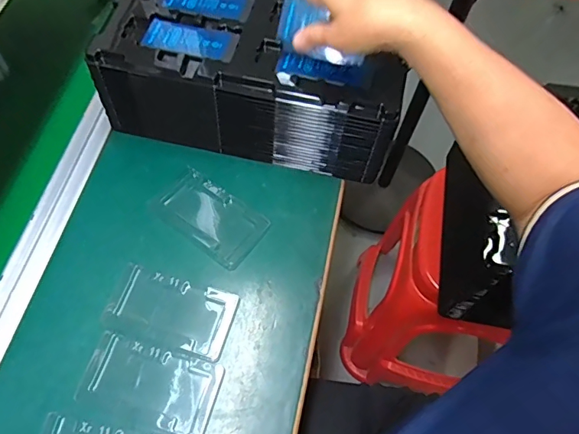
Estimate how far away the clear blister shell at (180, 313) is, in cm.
47.8
